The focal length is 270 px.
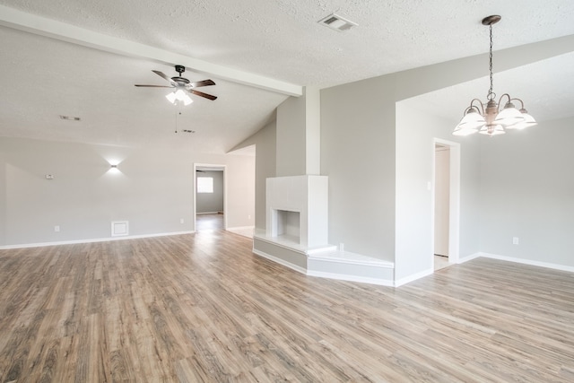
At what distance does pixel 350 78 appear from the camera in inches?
159

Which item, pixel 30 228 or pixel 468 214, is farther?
pixel 30 228

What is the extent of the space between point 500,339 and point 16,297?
5.29 meters

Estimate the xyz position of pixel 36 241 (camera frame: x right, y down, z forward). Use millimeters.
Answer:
(-5730, 1148, 6211)

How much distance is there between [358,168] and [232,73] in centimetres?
230

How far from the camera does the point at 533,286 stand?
3.68 metres

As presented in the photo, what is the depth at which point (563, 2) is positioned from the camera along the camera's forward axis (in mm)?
2084

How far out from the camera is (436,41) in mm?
2803

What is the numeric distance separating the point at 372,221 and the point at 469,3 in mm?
2636

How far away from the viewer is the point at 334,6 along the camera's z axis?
7.72 ft

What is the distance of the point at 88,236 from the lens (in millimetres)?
6738

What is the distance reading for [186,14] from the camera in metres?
2.56

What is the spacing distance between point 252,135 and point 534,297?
6.14m

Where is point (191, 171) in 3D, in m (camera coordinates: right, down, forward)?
(-2.84, -0.59, 8.09)

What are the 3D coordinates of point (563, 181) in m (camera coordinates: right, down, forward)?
(4.46, -0.16, 4.38)

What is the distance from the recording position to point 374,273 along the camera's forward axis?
3781 millimetres

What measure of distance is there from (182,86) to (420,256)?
13.4ft

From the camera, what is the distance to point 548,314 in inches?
114

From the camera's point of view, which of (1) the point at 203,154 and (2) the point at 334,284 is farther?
(1) the point at 203,154

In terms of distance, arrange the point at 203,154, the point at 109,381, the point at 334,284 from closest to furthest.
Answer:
the point at 109,381, the point at 334,284, the point at 203,154

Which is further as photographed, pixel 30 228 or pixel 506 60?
pixel 30 228

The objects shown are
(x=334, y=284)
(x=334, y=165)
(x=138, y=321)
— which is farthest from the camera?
(x=334, y=165)

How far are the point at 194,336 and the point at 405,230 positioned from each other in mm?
2950
